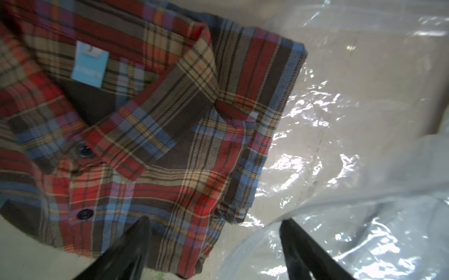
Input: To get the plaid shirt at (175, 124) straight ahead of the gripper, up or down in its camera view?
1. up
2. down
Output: 1
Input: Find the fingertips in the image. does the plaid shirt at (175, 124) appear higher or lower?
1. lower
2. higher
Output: 2
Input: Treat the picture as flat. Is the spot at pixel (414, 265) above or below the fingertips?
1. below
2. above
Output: 1
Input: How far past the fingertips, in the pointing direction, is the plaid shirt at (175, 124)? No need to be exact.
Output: 2 in
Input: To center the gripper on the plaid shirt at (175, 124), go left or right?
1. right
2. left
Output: 2
